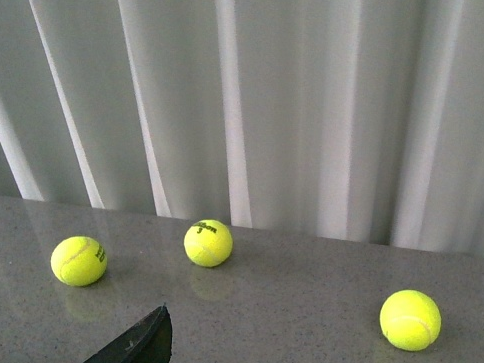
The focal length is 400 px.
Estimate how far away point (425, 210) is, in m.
0.609
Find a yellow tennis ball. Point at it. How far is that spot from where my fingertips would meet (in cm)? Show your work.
Where the fingertips would meet: at (329, 320), depth ≈ 10.0 cm
Yellow tennis ball: at (410, 315), depth ≈ 43.0 cm
Forward = object depth - fingertip depth = 43.0 - 10.0 = 33.0 cm
Right of the fingertips ≈ 11.3 cm
Down from the fingertips ≈ 6.9 cm
Straight-line distance = √(forward² + right² + down²) = √(33.0² + 11.3² + 6.9²) = 35.6 cm
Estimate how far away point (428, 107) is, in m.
0.536
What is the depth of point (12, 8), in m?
0.574
